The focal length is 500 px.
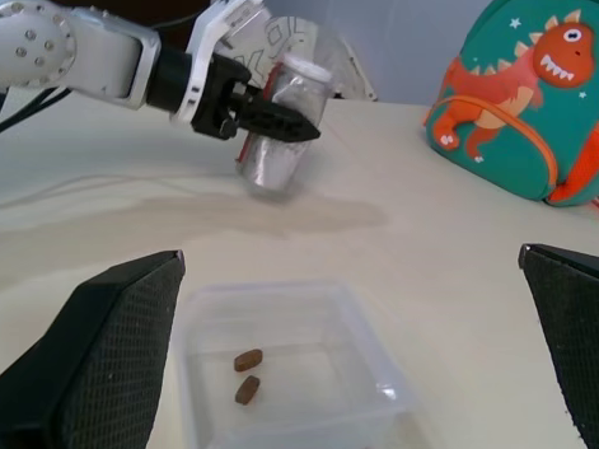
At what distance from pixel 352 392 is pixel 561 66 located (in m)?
0.49

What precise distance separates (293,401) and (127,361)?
0.738 ft

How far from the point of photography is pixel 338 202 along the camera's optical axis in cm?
50.8

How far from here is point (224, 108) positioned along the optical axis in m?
0.40

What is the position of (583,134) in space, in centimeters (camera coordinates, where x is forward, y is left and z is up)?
(55.4, -32.2, 10.2)

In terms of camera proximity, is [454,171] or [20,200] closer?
[20,200]

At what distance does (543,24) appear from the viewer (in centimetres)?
60.3

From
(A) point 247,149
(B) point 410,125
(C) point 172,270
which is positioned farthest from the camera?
(B) point 410,125

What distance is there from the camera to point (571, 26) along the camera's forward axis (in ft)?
1.92

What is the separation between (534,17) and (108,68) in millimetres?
520

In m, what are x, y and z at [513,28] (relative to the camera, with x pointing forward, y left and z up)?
(0.623, -0.271, 0.249)

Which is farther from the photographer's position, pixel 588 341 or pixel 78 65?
pixel 78 65

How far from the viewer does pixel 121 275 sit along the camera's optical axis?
81 mm

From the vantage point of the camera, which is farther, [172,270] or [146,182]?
[146,182]

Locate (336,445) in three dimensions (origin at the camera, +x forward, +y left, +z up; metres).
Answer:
(0.263, -0.019, -0.116)

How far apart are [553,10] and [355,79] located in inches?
29.60

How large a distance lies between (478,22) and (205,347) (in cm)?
57.4

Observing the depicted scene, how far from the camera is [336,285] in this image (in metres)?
0.34

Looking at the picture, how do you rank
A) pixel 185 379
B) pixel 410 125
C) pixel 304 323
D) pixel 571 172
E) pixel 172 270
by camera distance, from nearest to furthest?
pixel 172 270 → pixel 185 379 → pixel 304 323 → pixel 571 172 → pixel 410 125

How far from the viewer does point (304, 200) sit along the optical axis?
498 mm

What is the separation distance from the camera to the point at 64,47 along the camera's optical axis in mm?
329

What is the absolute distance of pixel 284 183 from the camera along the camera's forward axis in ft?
1.51

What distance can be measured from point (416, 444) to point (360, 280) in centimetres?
14.7
